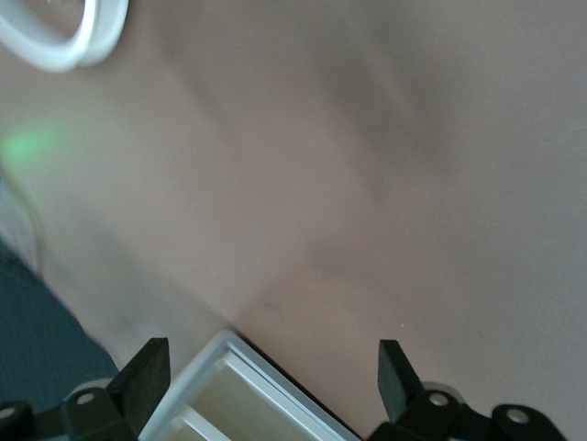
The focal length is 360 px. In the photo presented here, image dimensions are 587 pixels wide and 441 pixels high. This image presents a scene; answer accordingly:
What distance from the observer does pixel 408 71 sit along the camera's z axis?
16.8 cm

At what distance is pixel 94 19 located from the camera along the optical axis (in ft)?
0.708

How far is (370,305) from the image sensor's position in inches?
10.43

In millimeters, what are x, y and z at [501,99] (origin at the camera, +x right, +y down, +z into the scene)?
(91, -55, 157)

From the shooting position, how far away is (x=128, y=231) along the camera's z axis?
0.378m

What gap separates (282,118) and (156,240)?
0.213 meters

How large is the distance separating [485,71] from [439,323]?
0.162 metres

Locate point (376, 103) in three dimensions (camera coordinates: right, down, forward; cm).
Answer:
(4.1, -6.3, 18.4)

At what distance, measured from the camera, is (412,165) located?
0.632 ft

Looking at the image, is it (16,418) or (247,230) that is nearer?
(16,418)

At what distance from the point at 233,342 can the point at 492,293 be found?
0.854 feet

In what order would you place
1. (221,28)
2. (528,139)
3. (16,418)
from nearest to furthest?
(16,418)
(528,139)
(221,28)

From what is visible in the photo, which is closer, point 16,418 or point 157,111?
point 16,418

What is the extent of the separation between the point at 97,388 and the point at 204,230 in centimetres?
20.4

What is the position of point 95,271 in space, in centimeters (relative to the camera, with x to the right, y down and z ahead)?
(-27.3, 6.4, 48.1)

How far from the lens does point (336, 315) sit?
0.291 meters

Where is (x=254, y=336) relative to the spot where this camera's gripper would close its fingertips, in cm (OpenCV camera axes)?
(-3.4, 5.6, 21.0)

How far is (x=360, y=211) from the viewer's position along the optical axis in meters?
0.224

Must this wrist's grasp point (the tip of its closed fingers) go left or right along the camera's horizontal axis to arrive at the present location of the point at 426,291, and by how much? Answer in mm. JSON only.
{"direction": "right", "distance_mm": 96}

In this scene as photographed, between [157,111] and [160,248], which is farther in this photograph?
[160,248]

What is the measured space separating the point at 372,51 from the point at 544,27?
69 millimetres

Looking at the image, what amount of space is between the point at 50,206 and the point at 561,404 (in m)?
0.538

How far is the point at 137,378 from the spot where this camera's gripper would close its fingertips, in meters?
0.063

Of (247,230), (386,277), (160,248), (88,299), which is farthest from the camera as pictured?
(88,299)

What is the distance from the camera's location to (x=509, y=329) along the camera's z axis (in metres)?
0.219

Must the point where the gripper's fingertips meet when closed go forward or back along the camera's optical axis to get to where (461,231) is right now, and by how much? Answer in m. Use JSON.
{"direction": "forward", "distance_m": 0.035}

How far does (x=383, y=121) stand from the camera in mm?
187
